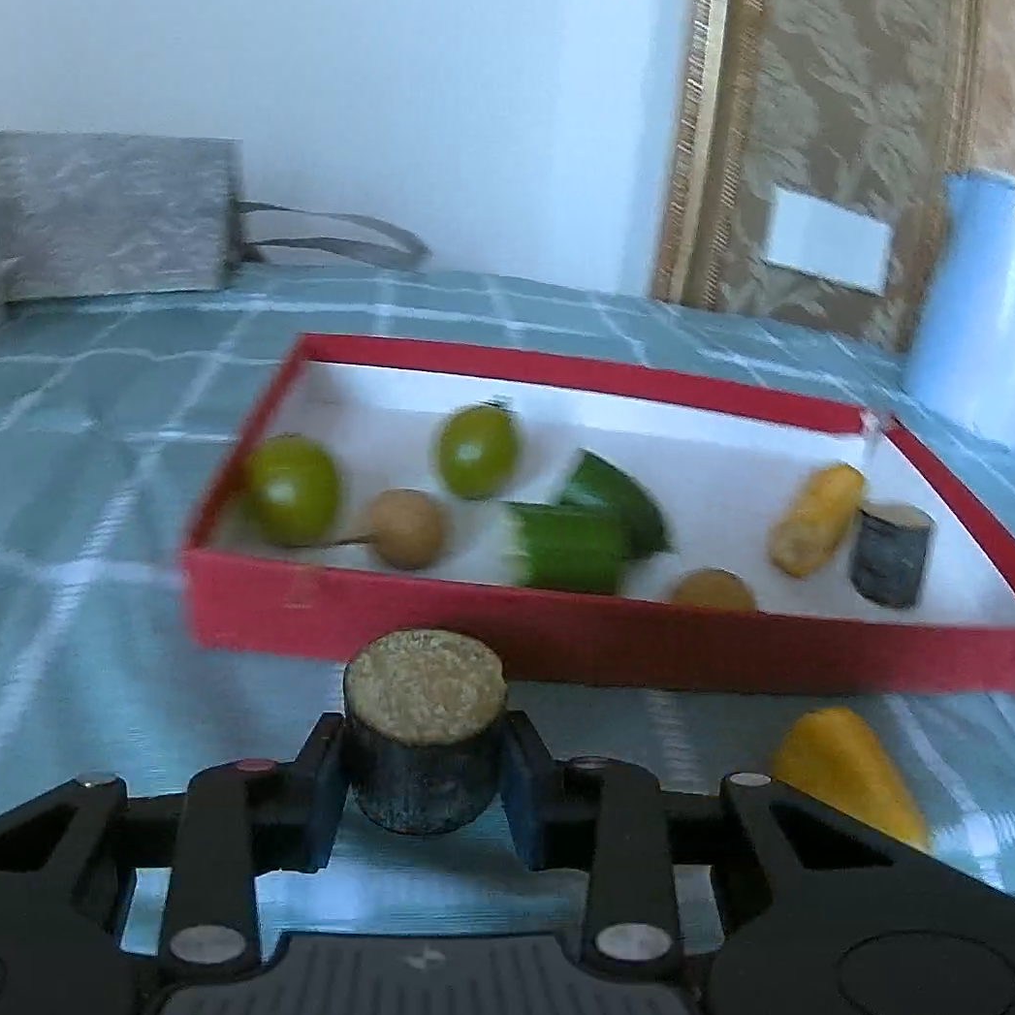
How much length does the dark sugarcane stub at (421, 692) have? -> 1.7 inches
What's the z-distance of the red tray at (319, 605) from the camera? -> 7.3 inches
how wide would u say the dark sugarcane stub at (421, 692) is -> 1.1 inches
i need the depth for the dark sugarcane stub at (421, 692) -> 5.5 inches
